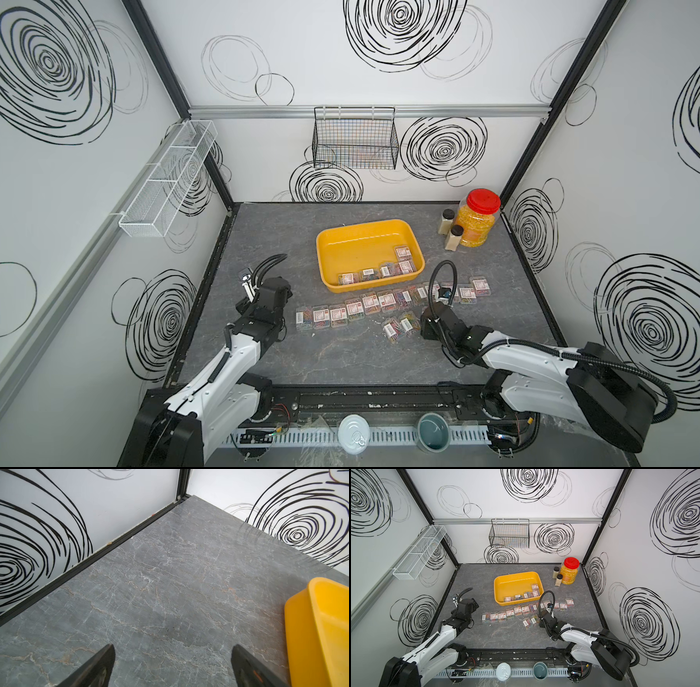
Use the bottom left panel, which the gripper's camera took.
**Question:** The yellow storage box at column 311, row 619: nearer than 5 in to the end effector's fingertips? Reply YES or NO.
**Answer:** NO

